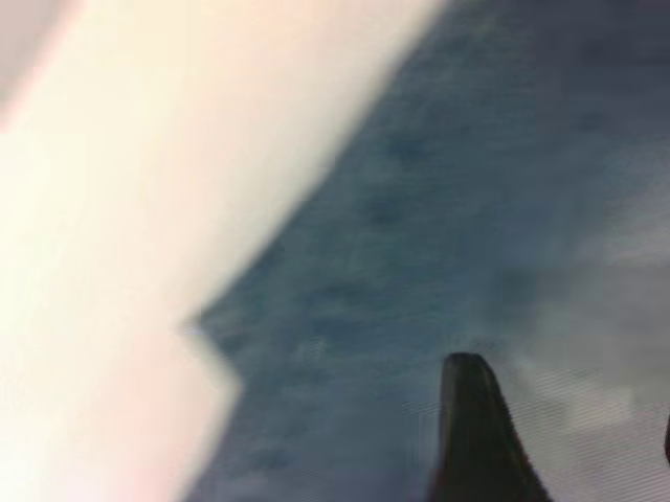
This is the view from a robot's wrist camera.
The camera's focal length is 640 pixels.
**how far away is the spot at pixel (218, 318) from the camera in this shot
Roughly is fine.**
0.24 meters from the camera.

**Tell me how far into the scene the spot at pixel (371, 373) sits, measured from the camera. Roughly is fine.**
About 0.22 meters from the camera.

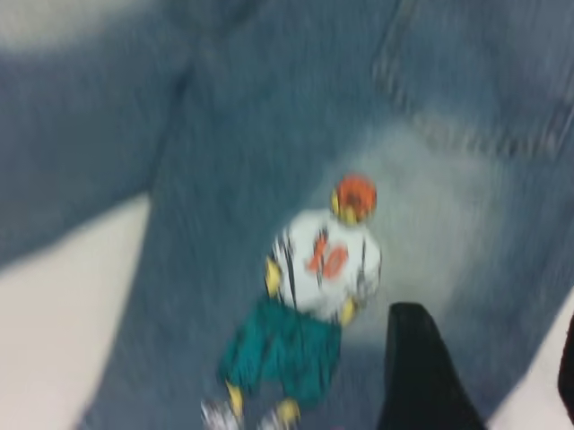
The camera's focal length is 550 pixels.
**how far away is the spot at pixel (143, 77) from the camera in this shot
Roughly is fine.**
0.33 meters from the camera.

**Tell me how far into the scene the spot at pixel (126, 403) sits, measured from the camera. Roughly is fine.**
About 0.30 meters from the camera.

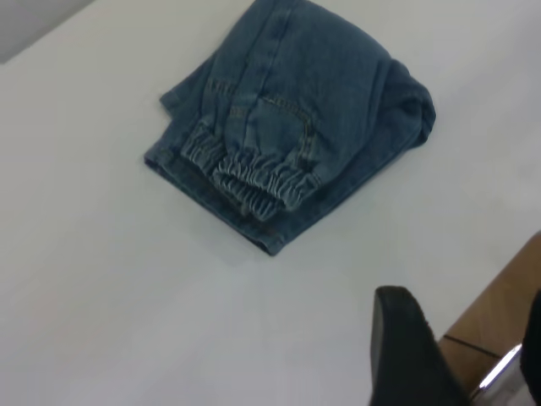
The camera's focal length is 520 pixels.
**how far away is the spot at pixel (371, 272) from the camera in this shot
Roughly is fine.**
0.53 meters from the camera.

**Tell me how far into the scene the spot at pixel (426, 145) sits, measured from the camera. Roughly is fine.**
About 0.58 meters from the camera.

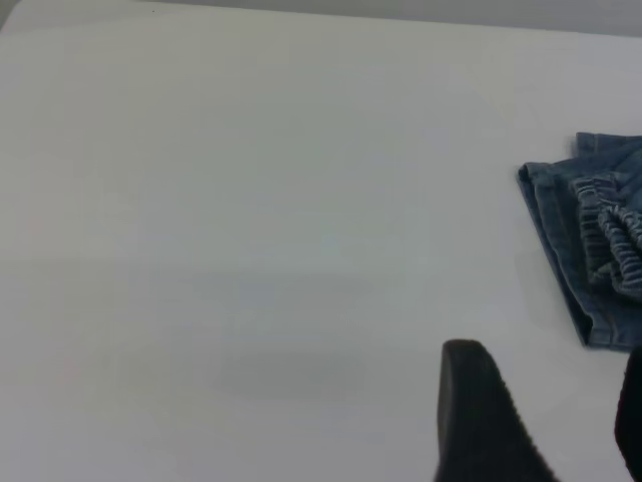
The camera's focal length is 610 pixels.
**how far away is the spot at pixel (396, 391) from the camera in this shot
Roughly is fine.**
0.45 meters from the camera.

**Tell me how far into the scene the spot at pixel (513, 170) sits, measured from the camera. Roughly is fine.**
About 0.58 meters from the camera.

